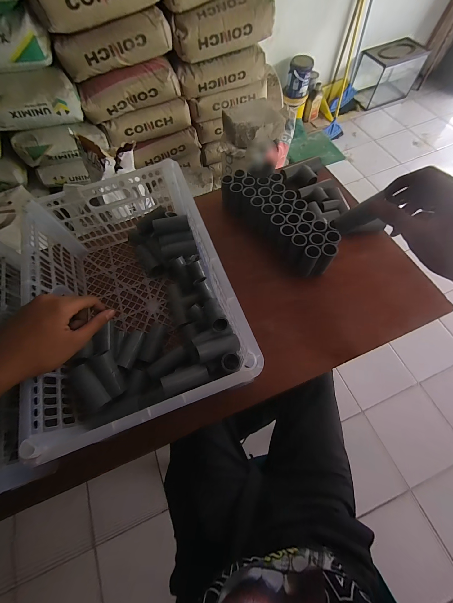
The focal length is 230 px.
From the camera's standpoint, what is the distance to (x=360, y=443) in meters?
0.95

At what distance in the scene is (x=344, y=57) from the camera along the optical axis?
63.35 inches

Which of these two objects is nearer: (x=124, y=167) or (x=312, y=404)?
(x=312, y=404)

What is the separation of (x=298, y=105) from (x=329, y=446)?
2.13m

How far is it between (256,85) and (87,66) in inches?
28.48

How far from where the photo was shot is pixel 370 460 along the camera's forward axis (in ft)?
3.03

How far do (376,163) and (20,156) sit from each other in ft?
6.78

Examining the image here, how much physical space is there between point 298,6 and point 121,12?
1.49 m

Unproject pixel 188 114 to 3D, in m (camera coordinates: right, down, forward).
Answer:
(-0.185, -0.905, 1.088)

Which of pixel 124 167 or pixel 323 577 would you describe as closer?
pixel 323 577

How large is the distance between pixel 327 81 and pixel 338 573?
2.59m

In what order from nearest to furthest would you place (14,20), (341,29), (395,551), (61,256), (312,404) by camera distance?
(61,256) < (312,404) < (14,20) < (395,551) < (341,29)

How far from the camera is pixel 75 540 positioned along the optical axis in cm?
86.9

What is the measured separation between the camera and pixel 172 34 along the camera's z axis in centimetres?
87.9

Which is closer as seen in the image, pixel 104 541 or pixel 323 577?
pixel 323 577

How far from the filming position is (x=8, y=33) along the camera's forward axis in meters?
0.74

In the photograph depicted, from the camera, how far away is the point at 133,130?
3.392 feet

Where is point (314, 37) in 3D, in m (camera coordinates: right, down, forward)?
(0.626, -1.875, 1.599)

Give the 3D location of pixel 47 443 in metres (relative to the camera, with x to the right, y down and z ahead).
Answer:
(-0.190, 0.151, 0.239)

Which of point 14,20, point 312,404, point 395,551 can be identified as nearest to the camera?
point 312,404

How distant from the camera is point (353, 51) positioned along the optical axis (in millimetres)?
1555

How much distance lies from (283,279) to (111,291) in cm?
36.2

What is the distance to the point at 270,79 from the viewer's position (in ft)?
4.20
